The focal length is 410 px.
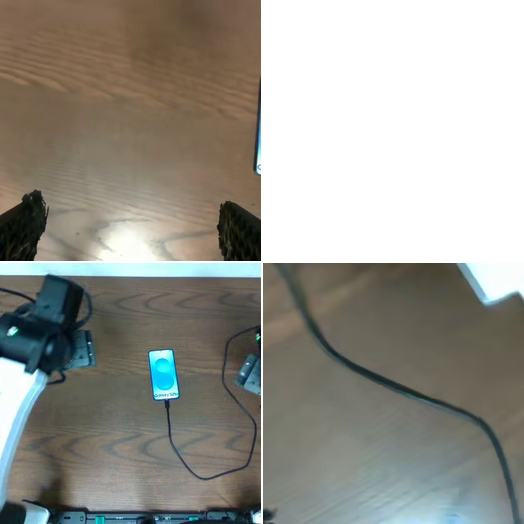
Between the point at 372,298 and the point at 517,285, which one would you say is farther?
the point at 372,298

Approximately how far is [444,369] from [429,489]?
0.327ft

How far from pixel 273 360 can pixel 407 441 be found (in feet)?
0.423

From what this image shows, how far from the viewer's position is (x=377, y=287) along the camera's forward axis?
34.2 centimetres

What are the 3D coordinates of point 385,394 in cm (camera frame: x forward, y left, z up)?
(33.9, 0.6, 0.0)

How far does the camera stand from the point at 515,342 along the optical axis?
33.2 centimetres

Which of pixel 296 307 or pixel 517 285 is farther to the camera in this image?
pixel 296 307

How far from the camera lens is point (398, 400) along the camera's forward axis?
13.31 inches

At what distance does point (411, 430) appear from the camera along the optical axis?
1.105ft

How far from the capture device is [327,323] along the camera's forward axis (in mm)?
344

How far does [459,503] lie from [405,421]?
3.16 inches

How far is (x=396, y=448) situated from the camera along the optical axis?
13.27 inches

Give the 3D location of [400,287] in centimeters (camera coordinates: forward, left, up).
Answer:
(34.1, -0.7, 8.9)

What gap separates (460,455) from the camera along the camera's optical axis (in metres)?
0.334

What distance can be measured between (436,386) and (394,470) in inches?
3.04

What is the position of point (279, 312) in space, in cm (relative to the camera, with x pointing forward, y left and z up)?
(34.6, 9.3, 6.7)

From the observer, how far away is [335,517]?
338 mm

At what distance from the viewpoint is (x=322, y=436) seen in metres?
0.341

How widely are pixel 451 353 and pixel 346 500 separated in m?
0.148

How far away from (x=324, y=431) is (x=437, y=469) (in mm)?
97
